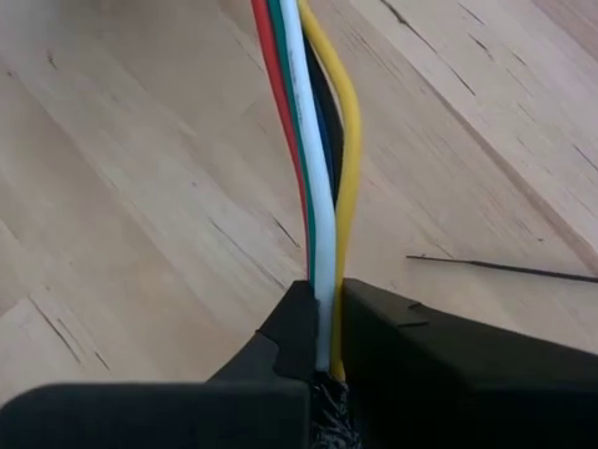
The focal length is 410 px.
Question: Quick one: depth of the spot at (4, 102)? [centimetres]
Answer: Approximately 17.1 centimeters.

Question: I want to know how far the spot at (247, 76) is from the camera. [centimetres]
Answer: Approximately 17.3 centimeters.

Question: Compute the norm of the vector from the spot at (247, 76) to the spot at (446, 282). [centimetres]
Answer: Approximately 11.9 centimeters.

Question: The spot at (50, 140) — depth? [centimetres]
Answer: Approximately 16.9 centimeters.

Question: how far apart the spot at (151, 318) and the spot at (4, 102)
[centimetres]
Answer: Approximately 11.6 centimeters.

Question: Depth estimate for the spot at (151, 318), please. [centimetres]
Answer: Approximately 15.9 centimeters.

Question: how about the spot at (446, 282), is it farther than 30 centimeters from the camera
Answer: No.

Question: what's the real distance the spot at (201, 193) to the spot at (481, 178)
[centimetres]
Answer: Approximately 11.5 centimeters.

